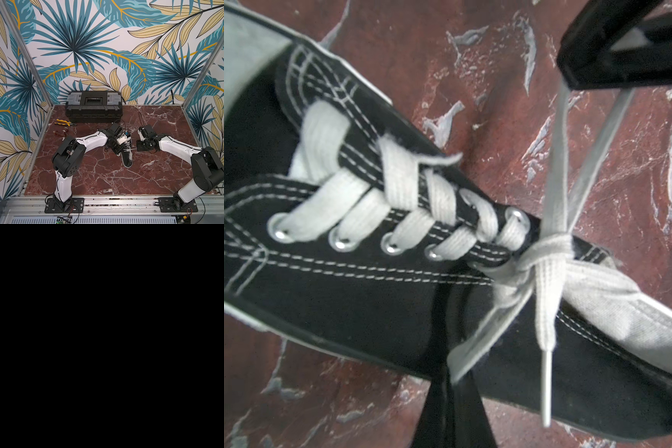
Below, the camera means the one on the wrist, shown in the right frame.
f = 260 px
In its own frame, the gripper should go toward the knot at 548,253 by 0.030 m to the right and 0.046 m up.
